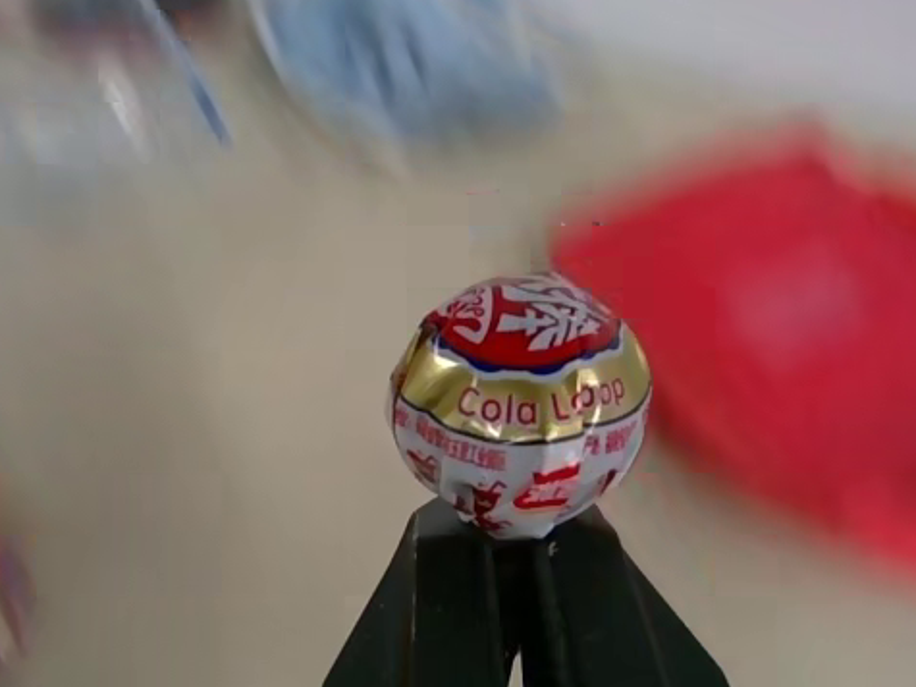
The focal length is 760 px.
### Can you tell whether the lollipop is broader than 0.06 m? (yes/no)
No

